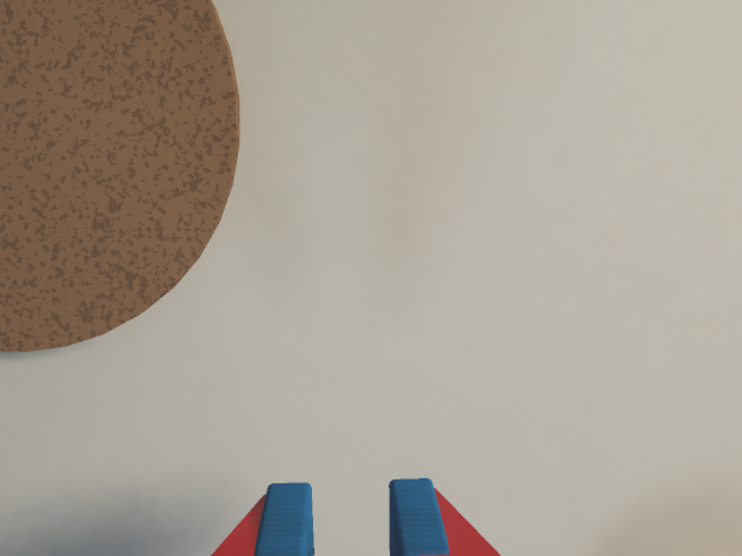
1. Relative to the gripper's current aim, how far over and up or down is the coaster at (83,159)? Answer in a sentence.
The horizontal and vertical correction to target the coaster is 0.049 m left and 0.055 m up.
2. Relative to the gripper's current aim, how far over and up or down is the point at (555,544)? Answer in a sentence.
The horizontal and vertical correction to target the point at (555,544) is 0.046 m right and 0.029 m down.
3. Relative to the gripper's current aim, how far over and up or down is the point at (1,377)? Answer in a sentence.
The horizontal and vertical correction to target the point at (1,377) is 0.073 m left and 0.010 m up.
4. how far from the point at (377,502) are the gripper tips right now
Answer in a sentence.
The point at (377,502) is located 0.040 m from the end effector's fingertips.
5. What's the remaining forward stroke to the coaster? Answer in a sentence.
The forward distance from the fingertips along the approach axis to the coaster is 0.035 m.
6. Forward gap along the tool axis between gripper tips and the point at (555,544)? Answer in a sentence.
In the gripper's forward direction, the gap from the tips to the point at (555,544) measures 0.033 m.
7. By how much should the gripper move forward to bring its tips level with the point at (1,377)? Answer in a sentence.
Only counting the approach direction, the point at (1,377) is forward of the fingertip plane by 0.039 m.
